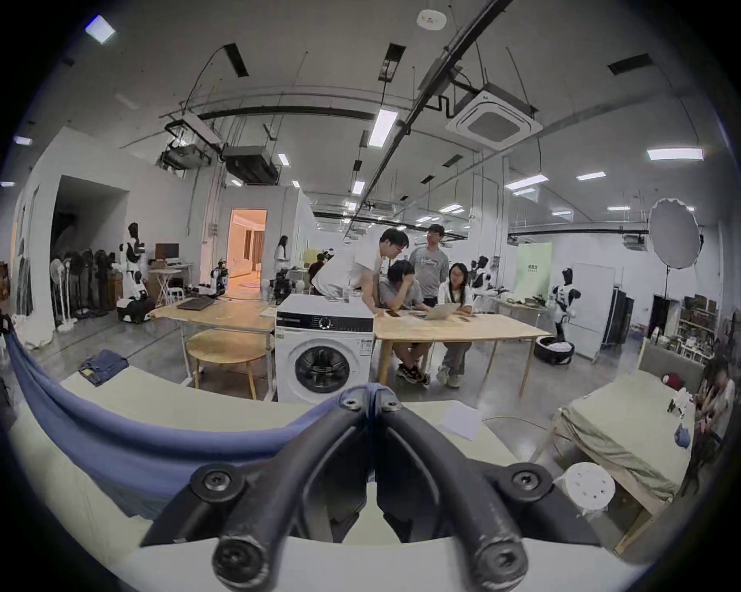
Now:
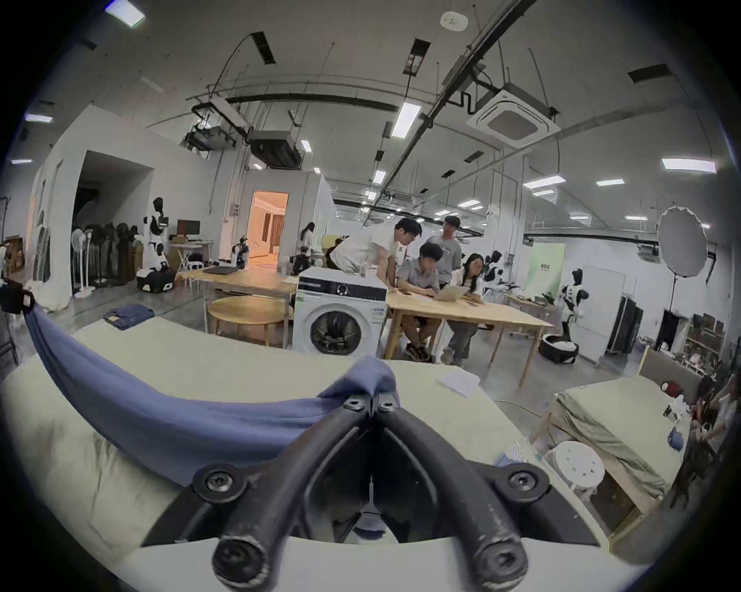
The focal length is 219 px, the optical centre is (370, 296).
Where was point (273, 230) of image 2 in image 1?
[254, 247]
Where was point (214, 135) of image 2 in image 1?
[189, 153]
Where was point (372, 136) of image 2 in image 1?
[349, 146]
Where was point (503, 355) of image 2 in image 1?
[499, 363]
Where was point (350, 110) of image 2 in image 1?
[325, 121]
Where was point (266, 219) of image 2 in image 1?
[247, 236]
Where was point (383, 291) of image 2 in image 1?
[370, 321]
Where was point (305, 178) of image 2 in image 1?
[283, 193]
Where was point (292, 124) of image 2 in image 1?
[268, 138]
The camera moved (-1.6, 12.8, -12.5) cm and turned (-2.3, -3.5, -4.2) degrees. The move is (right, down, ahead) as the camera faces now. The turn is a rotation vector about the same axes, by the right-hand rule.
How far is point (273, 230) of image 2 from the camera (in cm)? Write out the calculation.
Match in image 1: (254, 247)
Lens distortion: too large to triangulate
Estimated depth: about 597.8 cm
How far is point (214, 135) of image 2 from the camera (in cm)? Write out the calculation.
Match in image 1: (189, 153)
Lens distortion: too large to triangulate
Estimated depth: about 332.1 cm
